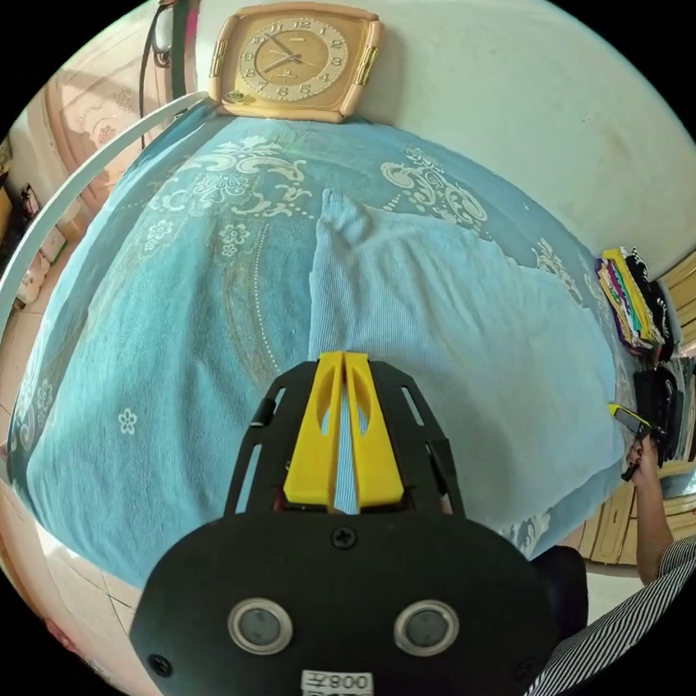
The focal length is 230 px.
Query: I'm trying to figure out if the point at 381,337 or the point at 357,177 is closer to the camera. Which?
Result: the point at 381,337
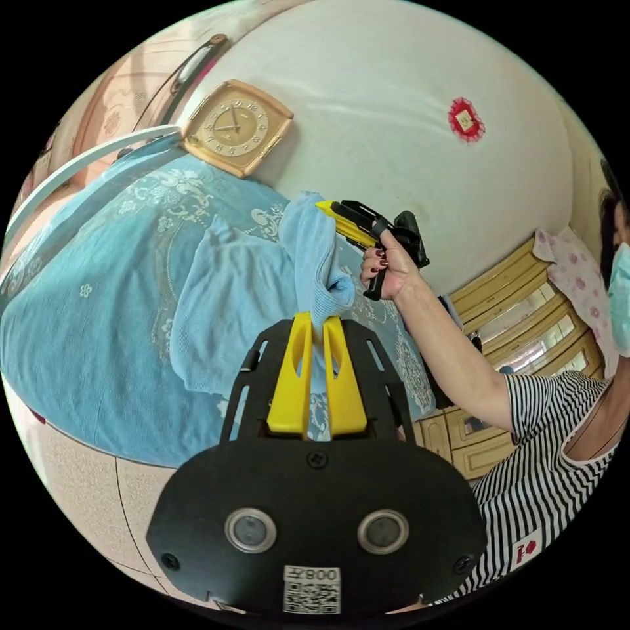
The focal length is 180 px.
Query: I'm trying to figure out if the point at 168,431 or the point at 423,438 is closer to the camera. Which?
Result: the point at 168,431
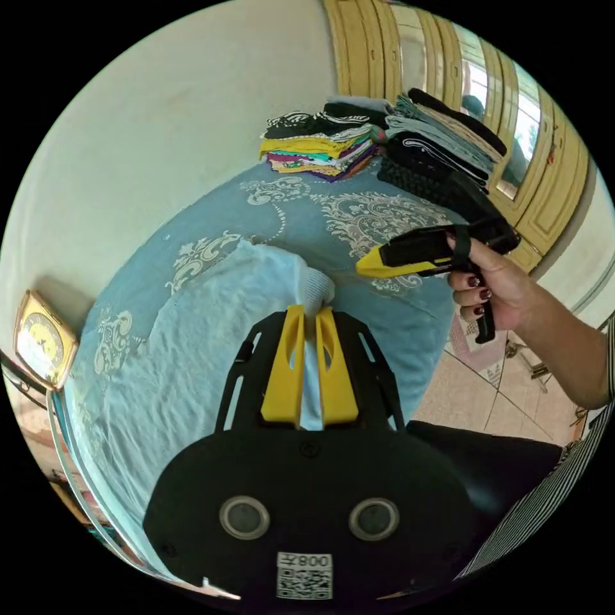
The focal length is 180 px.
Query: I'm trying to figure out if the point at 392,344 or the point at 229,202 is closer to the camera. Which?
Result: the point at 392,344
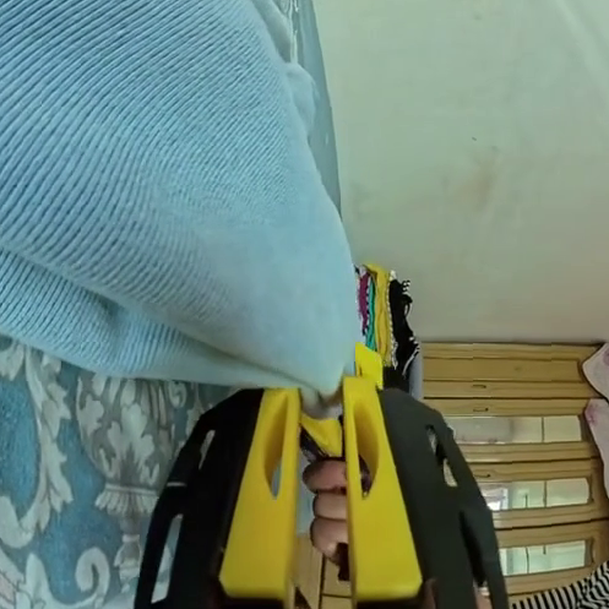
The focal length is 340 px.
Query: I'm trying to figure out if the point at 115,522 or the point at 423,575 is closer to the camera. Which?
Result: the point at 423,575
